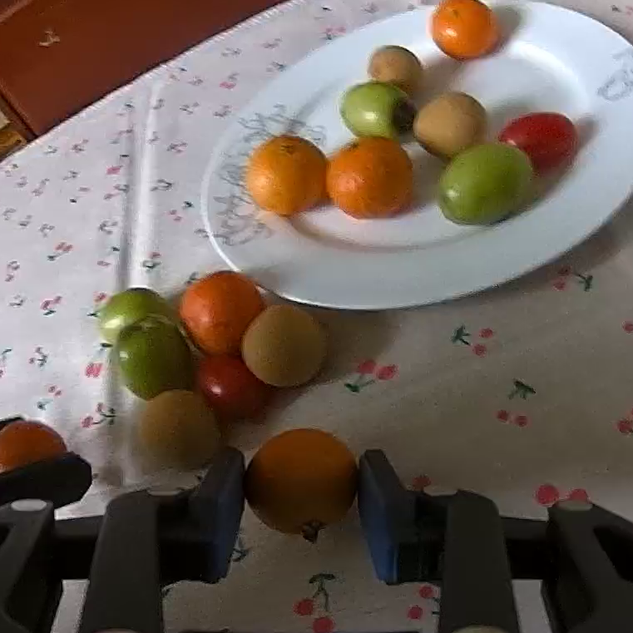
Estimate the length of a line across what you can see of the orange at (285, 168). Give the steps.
Physical span ≈ 3.3 cm
Endpoints: (283, 215), (288, 135)
Span in the image = sqrt((288 - 283)^2 + (215 - 135)^2) = 80 px
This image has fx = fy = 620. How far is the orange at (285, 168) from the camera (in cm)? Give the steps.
Distance = focal length * physical span / span in the image = 620 * 3.3 / 80 = 25.6 cm
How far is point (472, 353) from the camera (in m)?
0.190
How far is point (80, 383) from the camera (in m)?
0.265
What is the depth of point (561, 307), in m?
0.186
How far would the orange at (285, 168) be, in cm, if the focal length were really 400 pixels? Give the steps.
Distance = focal length * physical span / span in the image = 400 * 3.3 / 80 = 16.5 cm
